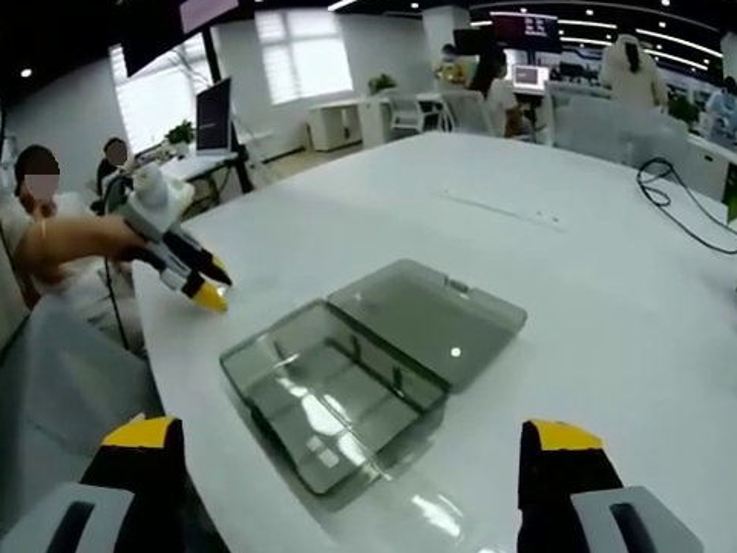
farther-by the surface at column 393, row 117 vs the surface at column 540, row 363 ... 10.5 ft
camera range to the surface at column 111, row 144 ... 7.8 ft
larger camera distance the surface at column 396, row 95 or the surface at column 625, row 273 ... The surface at column 396, row 95
farther from camera (the surface at column 376, row 118 vs the surface at column 590, row 146) ... The surface at column 376, row 118
3D dist the surface at column 376, row 118 to the surface at column 540, row 363 ... 12.6 ft
